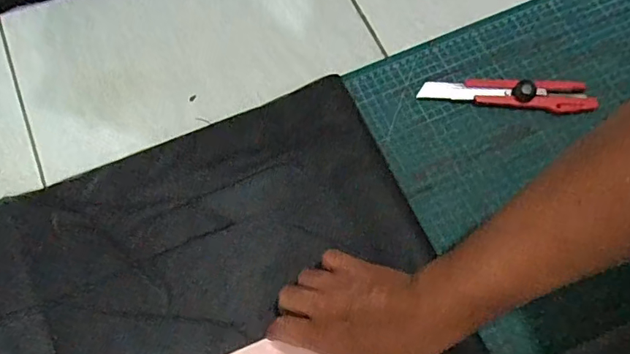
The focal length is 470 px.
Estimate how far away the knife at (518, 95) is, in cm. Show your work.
Edge pixels: (417, 94), (596, 98)
Real size across the view ≈ 19.1 cm
Apparent size = √((596 − 417)² + (98 − 94)²) = 179 px
Depth = focal length × real size / apparent size = 470 × 19.1 / 179 = 50.2 cm
